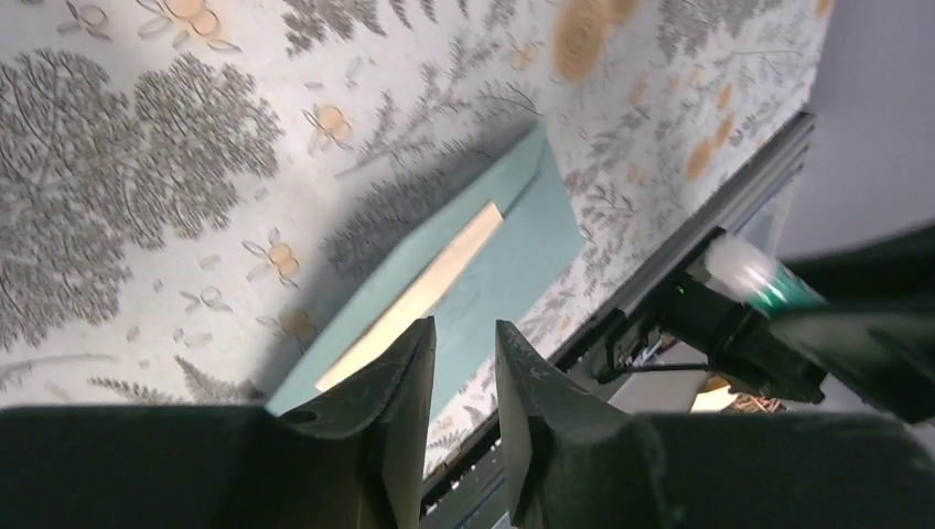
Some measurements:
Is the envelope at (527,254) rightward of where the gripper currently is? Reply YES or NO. YES
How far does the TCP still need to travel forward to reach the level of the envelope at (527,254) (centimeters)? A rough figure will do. approx. 13 centimeters
